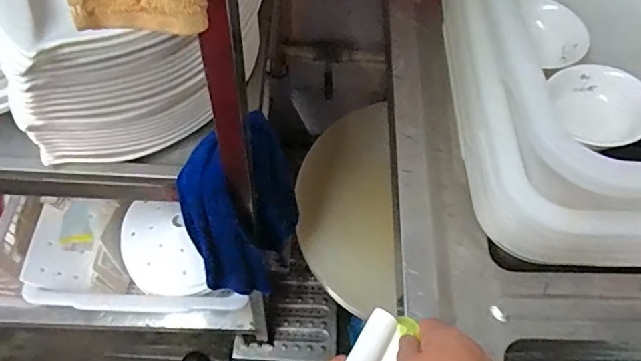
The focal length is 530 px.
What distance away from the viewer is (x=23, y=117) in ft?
1.390

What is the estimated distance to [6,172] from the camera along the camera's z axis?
1.840 feet

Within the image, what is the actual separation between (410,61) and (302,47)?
0.515 meters

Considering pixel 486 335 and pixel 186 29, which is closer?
pixel 186 29

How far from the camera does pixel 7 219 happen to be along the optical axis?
935 mm

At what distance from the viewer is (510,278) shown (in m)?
0.511

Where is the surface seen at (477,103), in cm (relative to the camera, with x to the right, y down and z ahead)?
(15.1, -7.4, 50.7)

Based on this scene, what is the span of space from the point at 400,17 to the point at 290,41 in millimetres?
464

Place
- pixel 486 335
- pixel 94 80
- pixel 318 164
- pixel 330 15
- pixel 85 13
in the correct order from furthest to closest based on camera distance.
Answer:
pixel 330 15
pixel 318 164
pixel 486 335
pixel 94 80
pixel 85 13

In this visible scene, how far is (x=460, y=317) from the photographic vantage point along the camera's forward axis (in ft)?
1.601

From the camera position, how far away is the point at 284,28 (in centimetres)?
104.0

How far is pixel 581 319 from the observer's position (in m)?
0.486

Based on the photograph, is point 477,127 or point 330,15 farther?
point 330,15

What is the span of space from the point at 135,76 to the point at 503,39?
31.1 cm

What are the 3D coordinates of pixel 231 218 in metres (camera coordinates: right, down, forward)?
(-0.104, 0.044, 0.616)

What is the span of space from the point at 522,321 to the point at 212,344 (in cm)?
87.2

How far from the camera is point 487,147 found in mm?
489

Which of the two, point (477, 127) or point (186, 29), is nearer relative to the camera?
point (186, 29)

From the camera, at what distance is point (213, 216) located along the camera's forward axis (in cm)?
60.1

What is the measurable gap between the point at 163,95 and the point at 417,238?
275mm

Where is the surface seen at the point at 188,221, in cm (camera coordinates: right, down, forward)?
(-15.1, 4.7, 60.3)

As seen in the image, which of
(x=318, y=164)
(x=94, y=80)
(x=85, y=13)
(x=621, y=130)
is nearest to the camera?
(x=85, y=13)

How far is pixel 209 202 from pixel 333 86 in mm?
636
